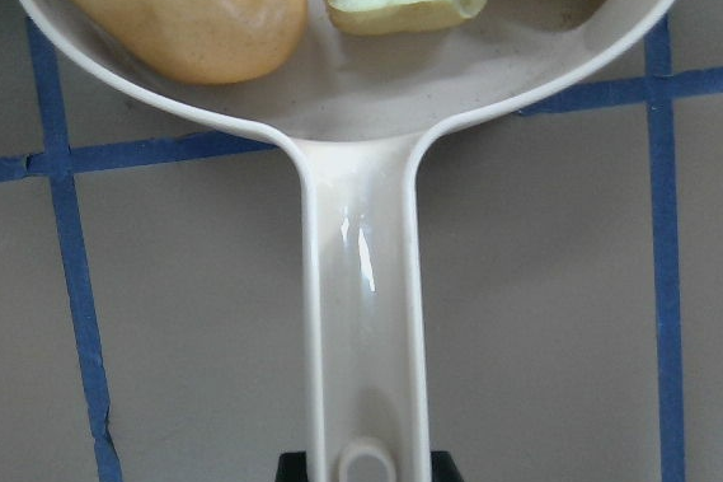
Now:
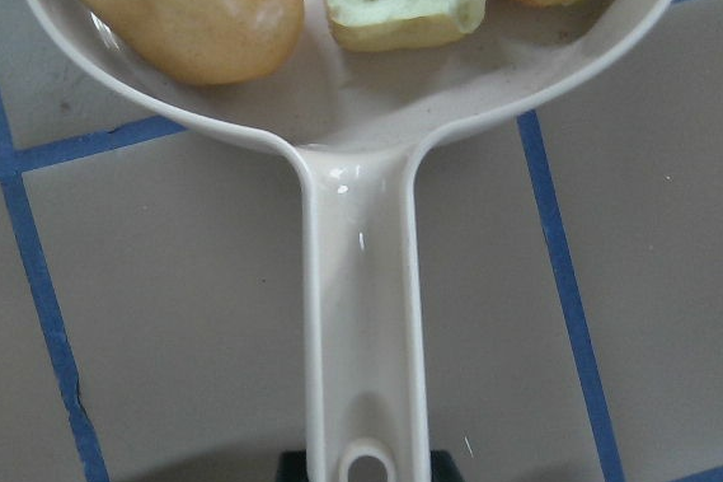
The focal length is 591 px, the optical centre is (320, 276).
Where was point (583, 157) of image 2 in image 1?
out of view
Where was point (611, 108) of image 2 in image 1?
out of view
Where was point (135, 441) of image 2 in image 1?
[159, 481]
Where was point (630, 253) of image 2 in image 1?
out of view
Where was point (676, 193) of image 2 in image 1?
out of view
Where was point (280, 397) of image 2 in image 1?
out of view
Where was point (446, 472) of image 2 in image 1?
on the gripper
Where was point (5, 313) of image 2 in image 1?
[40, 324]
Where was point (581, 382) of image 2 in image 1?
out of view
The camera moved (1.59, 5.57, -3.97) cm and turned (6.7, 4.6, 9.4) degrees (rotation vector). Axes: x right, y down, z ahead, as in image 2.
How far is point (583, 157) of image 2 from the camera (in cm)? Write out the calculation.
Match in image 1: out of view, so can't triangulate
Estimated depth ≈ 30.3 cm
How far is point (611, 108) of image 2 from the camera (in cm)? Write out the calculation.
Match in image 1: out of view, so can't triangulate
Estimated depth ≈ 30.4 cm
